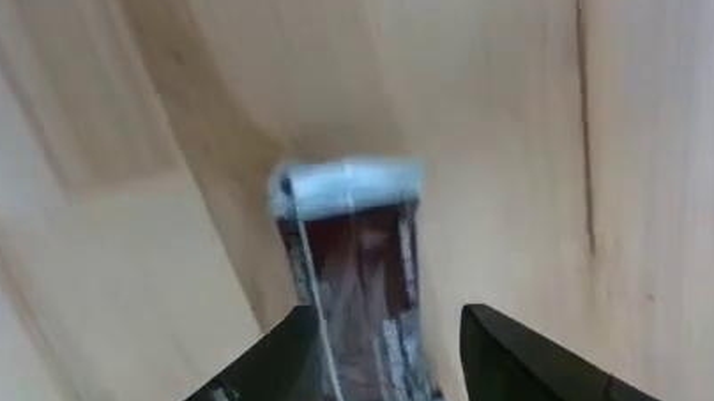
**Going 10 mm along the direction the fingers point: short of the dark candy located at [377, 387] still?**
Yep.

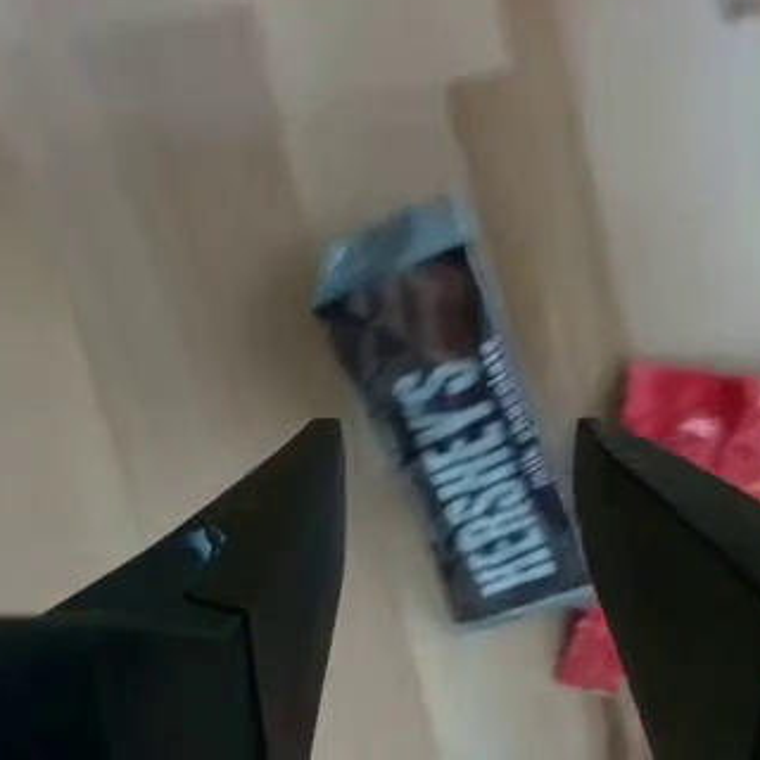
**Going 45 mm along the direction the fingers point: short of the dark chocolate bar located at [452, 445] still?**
Nope.

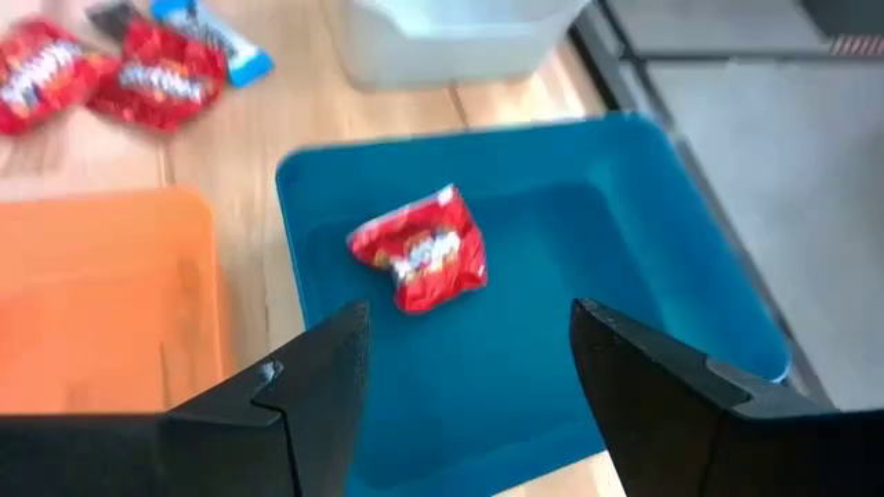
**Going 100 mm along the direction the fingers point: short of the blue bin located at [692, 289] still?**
Yep.

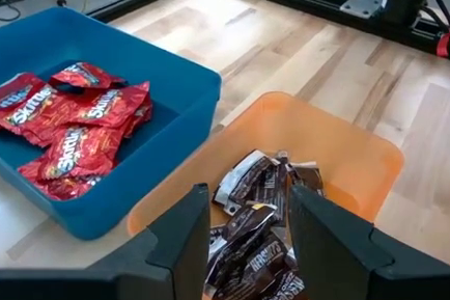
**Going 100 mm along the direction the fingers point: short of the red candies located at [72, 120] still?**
Yep.

